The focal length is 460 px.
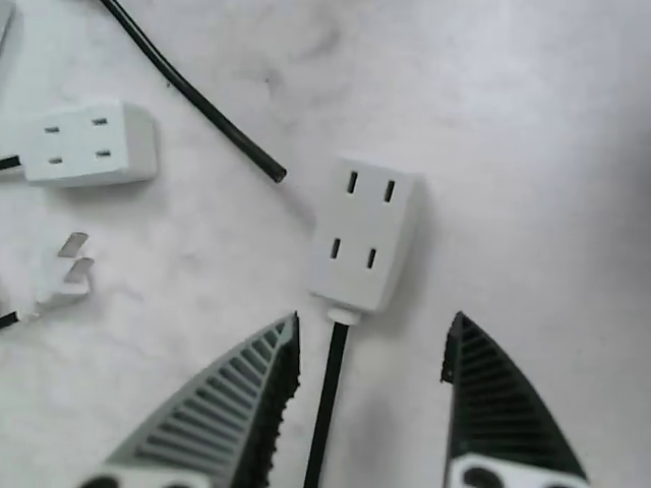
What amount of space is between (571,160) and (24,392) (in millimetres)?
219

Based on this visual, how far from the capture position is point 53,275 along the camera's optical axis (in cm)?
17.1

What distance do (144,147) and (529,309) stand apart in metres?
0.133

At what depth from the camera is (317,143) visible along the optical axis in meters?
0.147

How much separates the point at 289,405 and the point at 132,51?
0.132m

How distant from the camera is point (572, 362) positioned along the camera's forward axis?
136mm

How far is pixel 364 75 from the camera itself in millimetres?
141

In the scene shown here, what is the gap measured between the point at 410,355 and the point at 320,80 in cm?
9.1

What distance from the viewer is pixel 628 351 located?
5.21 inches

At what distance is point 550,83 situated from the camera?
130mm

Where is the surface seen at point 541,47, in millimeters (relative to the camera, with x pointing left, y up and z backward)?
(-63, 53, -129)

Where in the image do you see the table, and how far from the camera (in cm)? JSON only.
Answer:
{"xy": [538, 122], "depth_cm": 13.1}

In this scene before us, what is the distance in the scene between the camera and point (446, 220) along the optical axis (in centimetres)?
14.0

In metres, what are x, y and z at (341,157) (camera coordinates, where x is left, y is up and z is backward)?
(-0.008, 0.025, -0.142)

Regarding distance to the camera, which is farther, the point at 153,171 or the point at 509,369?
the point at 153,171

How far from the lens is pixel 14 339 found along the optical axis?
19.0cm

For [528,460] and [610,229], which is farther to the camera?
[610,229]

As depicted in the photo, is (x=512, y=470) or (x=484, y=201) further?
(x=484, y=201)

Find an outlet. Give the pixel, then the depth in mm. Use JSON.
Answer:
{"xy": [365, 244], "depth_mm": 143}

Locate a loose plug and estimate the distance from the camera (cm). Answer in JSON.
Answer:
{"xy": [63, 272], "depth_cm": 16.9}
